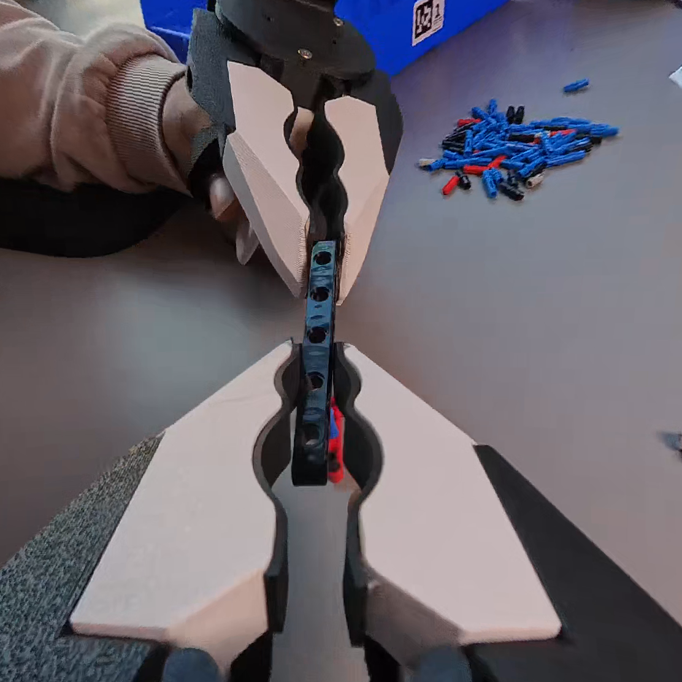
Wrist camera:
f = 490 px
Is pixel [416, 384] further away from the camera than pixel [546, 222]?
A. Yes B. No
B
Camera-to-pixel [267, 30] range?
A. 3.8 cm B. 6.8 cm C. 21.9 cm D. 12.2 cm
C
Is the camera more than 10 cm away from pixel [135, 646]?
A. Yes B. No
B
Give me the difference in range between pixel [597, 18] and pixel [76, 435], the first being farther.
A. 23.4 cm B. 15.0 cm C. 9.7 cm
A
If you stretched a string from pixel [597, 18] straight to pixel [416, 384], how long would it be?
A. 89.8 cm B. 413.7 cm C. 192.7 cm D. 41.8 cm
D
Can you measure pixel [30, 373] to pixel [135, 646]?
A. 10.7 cm B. 25.6 cm C. 16.6 cm D. 6.9 cm
B
Range to pixel [30, 373]?
A. 11.4 cm B. 17.4 cm C. 7.5 cm D. 26.5 cm
D
Give me the direct distance from pixel [267, 30] to pixel [76, 435].
A. 20.0 cm B. 74.5 cm C. 143.7 cm D. 38.6 cm
A
